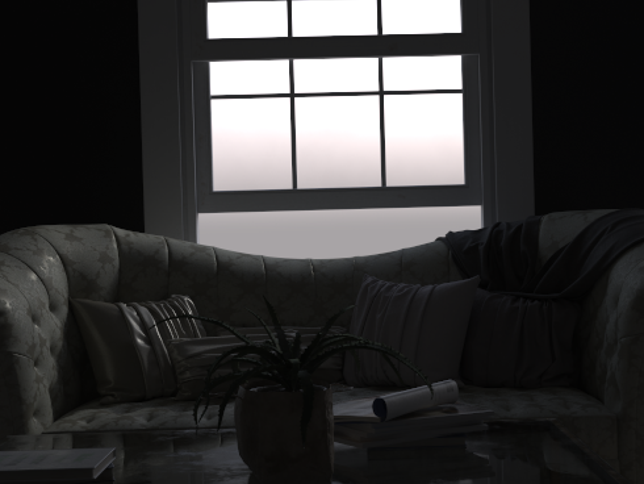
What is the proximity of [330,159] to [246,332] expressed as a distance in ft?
3.78

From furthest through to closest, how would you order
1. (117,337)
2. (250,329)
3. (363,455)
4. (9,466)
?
(250,329), (117,337), (363,455), (9,466)

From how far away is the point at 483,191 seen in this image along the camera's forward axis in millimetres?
5516

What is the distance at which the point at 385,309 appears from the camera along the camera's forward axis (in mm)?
4661

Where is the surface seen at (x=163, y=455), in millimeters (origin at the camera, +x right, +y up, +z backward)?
(-367, -496, -2722)

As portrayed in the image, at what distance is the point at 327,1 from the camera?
5544mm

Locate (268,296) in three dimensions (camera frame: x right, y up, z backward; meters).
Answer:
(-0.22, -0.23, -4.96)

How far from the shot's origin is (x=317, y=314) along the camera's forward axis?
4.93 m

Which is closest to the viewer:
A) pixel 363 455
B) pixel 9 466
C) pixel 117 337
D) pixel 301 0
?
pixel 9 466

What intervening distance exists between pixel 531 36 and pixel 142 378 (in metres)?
2.55

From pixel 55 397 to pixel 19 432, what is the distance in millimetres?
352

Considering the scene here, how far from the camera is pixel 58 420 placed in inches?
168

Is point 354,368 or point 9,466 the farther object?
point 354,368

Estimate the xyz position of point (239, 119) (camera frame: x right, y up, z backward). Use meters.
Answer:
(-0.39, 0.59, -5.61)

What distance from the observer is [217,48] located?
553 centimetres

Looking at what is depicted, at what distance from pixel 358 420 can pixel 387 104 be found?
3.19 m

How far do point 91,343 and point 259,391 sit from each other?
2.21m

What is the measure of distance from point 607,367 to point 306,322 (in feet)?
4.35

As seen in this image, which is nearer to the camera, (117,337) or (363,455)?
(363,455)

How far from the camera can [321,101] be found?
560cm

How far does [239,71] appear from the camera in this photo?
5.61 m

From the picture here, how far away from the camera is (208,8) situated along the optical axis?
18.2 ft

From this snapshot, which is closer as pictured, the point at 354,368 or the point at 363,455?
the point at 363,455
